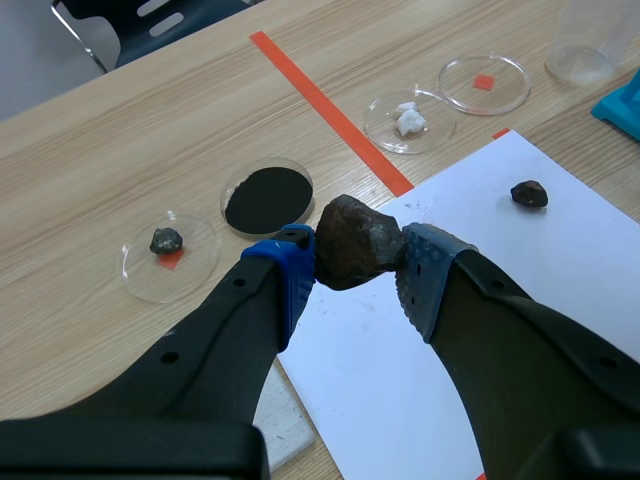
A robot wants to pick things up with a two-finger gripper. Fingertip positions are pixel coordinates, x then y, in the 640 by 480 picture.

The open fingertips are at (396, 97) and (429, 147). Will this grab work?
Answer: Yes

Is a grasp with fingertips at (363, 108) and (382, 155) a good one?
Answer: No

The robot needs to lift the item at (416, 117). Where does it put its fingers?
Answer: [[397, 96], [427, 148]]

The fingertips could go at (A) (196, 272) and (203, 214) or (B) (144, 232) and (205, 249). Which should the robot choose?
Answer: B

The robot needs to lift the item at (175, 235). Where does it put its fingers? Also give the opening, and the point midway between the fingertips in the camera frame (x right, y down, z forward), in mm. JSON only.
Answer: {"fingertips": [[148, 265], [191, 230]], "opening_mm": 49, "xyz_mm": [-139, 0, 355]}

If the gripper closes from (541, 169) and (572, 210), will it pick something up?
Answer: No

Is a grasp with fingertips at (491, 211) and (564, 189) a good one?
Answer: Yes

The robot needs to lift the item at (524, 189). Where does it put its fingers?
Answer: [[515, 182], [543, 216]]

